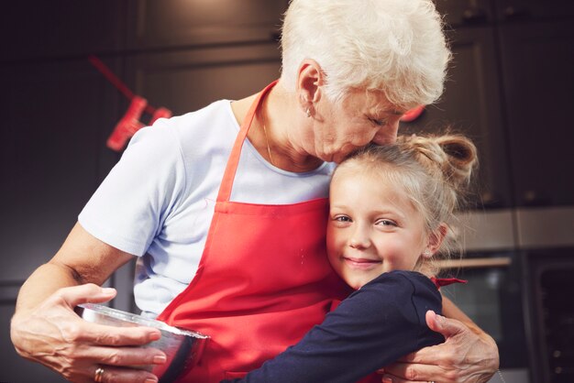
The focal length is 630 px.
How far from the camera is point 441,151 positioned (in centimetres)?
123

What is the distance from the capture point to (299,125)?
1.12 m

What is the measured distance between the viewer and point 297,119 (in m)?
1.13

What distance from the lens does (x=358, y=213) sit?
109 centimetres

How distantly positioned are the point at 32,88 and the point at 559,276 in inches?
81.9

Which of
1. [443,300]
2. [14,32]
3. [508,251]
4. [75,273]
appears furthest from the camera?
[14,32]

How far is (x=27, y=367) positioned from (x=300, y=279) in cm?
162

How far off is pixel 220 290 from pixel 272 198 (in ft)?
0.62

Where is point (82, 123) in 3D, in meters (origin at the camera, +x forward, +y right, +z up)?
(2.40, -0.78, 0.26)

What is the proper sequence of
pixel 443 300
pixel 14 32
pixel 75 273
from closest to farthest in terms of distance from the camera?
pixel 75 273 < pixel 443 300 < pixel 14 32

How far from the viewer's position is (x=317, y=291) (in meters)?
1.14

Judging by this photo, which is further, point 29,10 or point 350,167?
point 29,10

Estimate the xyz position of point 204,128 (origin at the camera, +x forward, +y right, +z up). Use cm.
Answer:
(109, -14, 11)

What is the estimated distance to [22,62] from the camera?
2.49m

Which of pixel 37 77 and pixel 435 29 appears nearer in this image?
pixel 435 29

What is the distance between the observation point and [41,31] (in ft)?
8.19

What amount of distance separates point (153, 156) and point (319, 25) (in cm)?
35

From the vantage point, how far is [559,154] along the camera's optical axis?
2.21 m

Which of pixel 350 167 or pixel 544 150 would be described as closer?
pixel 350 167

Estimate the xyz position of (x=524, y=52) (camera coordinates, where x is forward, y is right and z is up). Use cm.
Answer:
(228, 87, 51)

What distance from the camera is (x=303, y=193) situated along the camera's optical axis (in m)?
1.14

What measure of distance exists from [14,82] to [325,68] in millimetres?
1836

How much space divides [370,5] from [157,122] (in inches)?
16.4
